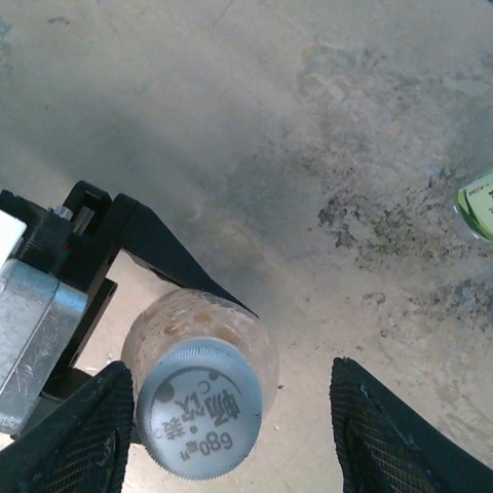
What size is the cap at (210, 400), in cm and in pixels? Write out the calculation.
Actual size ≈ 3.1 cm
Endpoints: (153, 458), (247, 364)
Size in the image = sqrt((247 - 153)^2 + (458 - 364)^2) = 133 px
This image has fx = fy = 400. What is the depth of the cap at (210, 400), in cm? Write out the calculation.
Depth = focal length * actual size / size in the image = 400 * 3.1 / 133 = 9.3 cm
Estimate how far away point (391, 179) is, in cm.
39.1
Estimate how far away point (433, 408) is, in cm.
35.0
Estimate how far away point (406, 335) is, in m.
0.361
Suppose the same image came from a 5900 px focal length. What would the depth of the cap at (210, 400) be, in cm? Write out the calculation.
Depth = focal length * actual size / size in the image = 5900 * 3.1 / 133 = 137.5 cm
